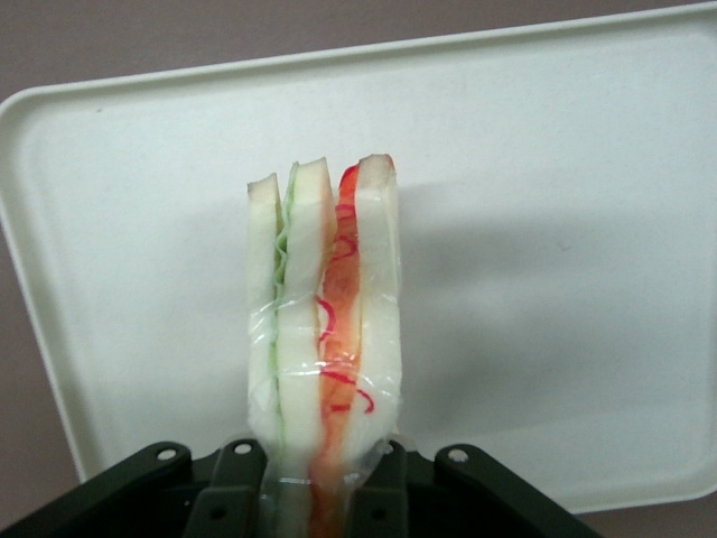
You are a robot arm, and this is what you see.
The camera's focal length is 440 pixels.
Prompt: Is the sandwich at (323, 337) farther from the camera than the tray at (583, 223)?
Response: no

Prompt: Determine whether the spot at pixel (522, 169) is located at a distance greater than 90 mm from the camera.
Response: yes

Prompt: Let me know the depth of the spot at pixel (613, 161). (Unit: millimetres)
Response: ~221 mm

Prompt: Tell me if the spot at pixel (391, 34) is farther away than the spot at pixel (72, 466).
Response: no

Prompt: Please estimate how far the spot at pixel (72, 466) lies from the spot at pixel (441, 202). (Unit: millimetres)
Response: ~262 mm

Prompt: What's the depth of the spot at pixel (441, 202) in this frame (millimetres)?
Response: ~223 mm

